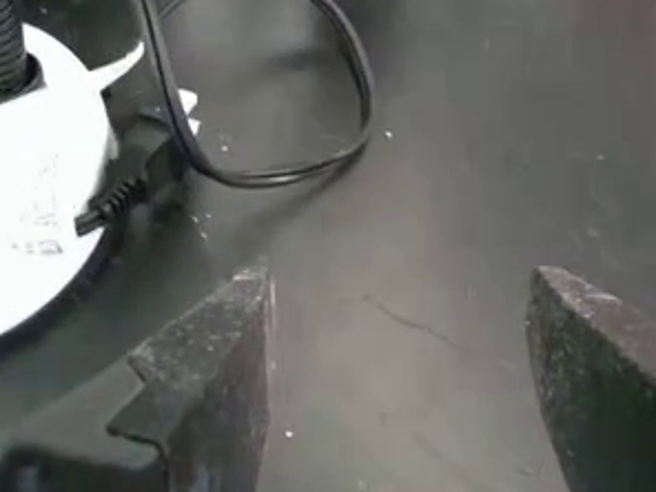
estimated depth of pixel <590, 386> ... 8.8 centimeters.
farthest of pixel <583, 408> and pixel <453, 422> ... Pixel <453, 422>.
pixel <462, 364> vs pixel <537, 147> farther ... Pixel <537, 147>.
